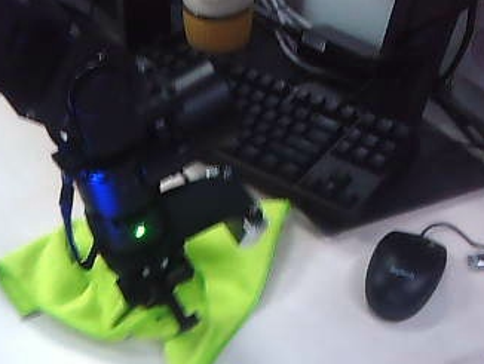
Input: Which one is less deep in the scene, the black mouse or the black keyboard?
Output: the black mouse
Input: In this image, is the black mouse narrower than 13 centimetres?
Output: yes
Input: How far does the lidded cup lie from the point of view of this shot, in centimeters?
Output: 79.4 centimetres
